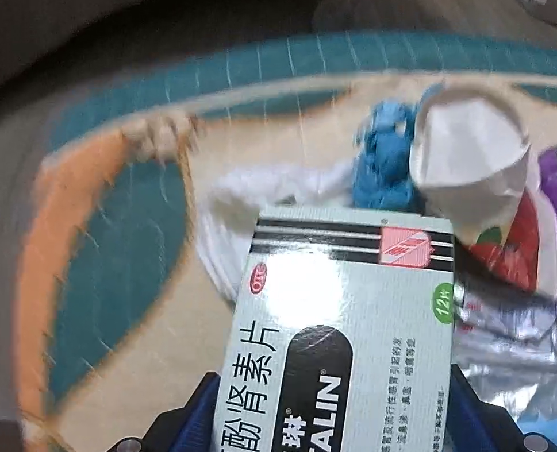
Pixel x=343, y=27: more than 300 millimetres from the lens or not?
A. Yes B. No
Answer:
A
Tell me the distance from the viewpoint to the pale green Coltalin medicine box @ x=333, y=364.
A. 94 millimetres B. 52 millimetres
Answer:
A
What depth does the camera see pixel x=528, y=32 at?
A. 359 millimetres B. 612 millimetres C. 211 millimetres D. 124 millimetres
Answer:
B
